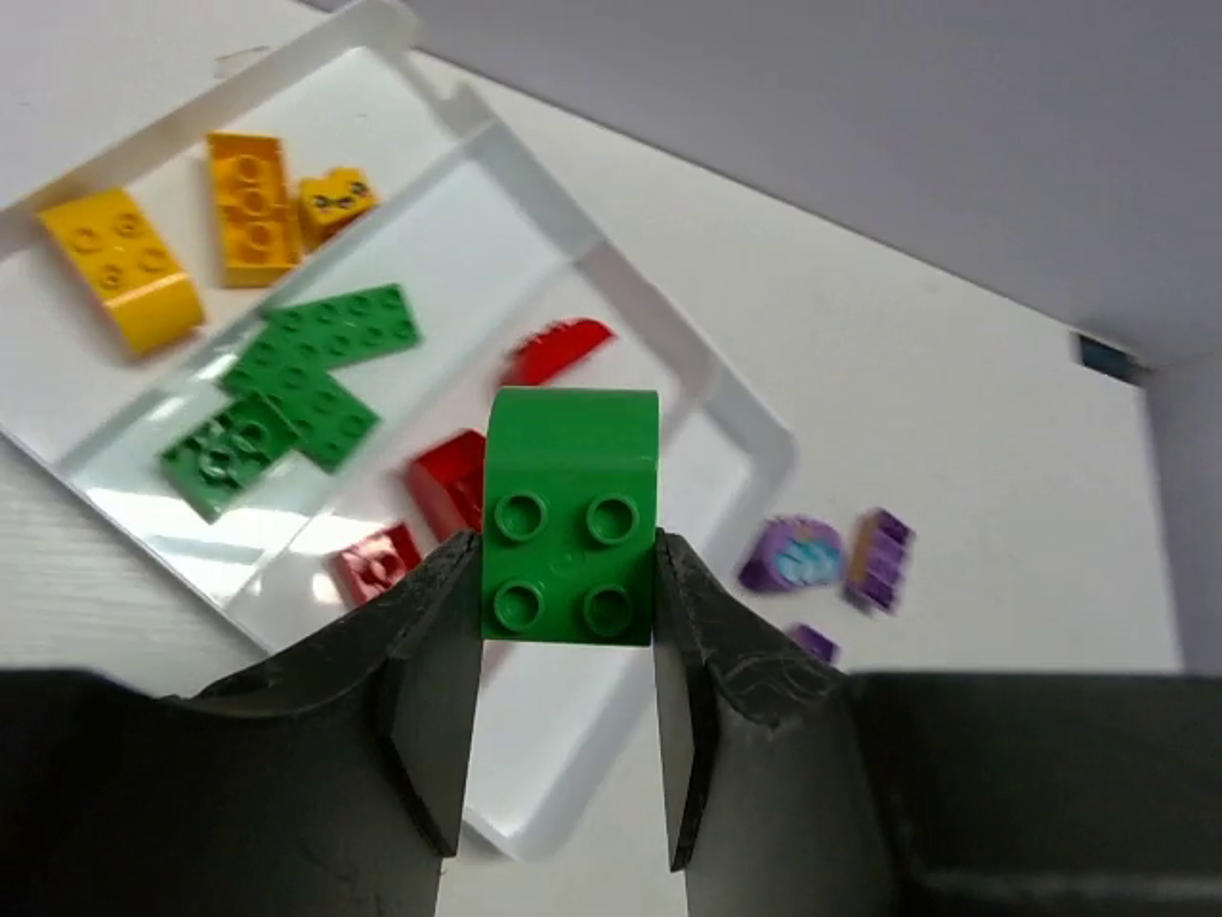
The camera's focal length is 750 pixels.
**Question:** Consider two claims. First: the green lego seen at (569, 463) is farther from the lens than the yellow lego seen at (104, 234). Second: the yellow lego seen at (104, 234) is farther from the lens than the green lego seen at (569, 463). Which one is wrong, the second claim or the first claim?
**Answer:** The first claim.

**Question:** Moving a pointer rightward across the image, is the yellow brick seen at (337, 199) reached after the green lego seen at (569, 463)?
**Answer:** No.

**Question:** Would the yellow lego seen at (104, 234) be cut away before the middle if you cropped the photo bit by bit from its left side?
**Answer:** Yes.

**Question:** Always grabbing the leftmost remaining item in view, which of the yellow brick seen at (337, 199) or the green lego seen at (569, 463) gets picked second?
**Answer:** The green lego.

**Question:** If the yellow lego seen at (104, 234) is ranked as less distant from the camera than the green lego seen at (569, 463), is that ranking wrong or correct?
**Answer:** Wrong.

